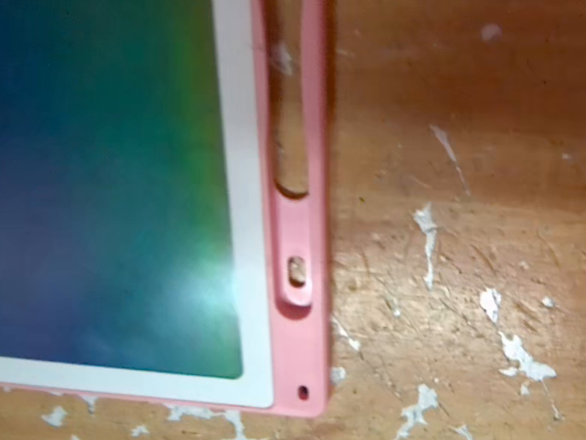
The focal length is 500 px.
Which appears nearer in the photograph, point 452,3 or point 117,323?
point 452,3

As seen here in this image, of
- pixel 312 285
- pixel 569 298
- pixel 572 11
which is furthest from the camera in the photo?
pixel 312 285

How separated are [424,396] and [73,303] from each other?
107mm

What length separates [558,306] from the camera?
4.80 inches

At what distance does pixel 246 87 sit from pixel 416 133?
0.043 m

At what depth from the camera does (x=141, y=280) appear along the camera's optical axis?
16.0cm

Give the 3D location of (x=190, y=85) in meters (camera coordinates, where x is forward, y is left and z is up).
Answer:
(0.135, 0.023, 0.031)

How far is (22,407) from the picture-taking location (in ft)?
0.643

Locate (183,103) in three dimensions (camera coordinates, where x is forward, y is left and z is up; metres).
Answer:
(0.137, 0.025, 0.027)

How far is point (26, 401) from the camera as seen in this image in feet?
0.638

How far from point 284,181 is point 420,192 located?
0.036 metres

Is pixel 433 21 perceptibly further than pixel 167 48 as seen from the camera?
No

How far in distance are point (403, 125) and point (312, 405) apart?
0.274 feet

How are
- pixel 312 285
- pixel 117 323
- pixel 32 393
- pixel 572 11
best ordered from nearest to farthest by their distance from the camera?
pixel 572 11
pixel 312 285
pixel 117 323
pixel 32 393

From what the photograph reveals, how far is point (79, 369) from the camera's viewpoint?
0.589 ft

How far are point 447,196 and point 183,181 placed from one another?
6.9 centimetres

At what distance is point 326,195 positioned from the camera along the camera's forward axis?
135 mm

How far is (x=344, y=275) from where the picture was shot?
0.141 meters

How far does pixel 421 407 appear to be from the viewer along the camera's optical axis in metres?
0.147

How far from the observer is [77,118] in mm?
149

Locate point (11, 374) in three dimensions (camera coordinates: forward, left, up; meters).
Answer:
(0.190, 0.084, -0.046)

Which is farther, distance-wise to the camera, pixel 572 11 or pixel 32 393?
pixel 32 393
